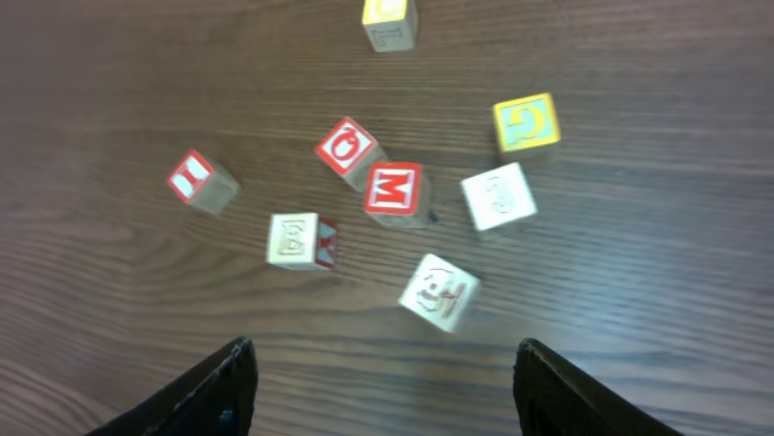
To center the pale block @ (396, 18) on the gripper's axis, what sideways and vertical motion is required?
0.007 m right, 0.083 m up.
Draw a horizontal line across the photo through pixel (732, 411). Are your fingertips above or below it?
Above.
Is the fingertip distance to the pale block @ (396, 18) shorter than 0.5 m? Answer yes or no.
Yes.
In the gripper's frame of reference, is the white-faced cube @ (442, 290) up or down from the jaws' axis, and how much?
0.043 m down.
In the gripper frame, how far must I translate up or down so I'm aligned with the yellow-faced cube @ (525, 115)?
0.033 m up.
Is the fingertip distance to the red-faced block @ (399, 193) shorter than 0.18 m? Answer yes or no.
Yes.
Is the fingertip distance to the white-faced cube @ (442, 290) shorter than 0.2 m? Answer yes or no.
Yes.
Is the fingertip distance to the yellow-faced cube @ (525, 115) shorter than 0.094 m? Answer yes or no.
No.
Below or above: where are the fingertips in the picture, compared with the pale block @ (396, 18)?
Below.
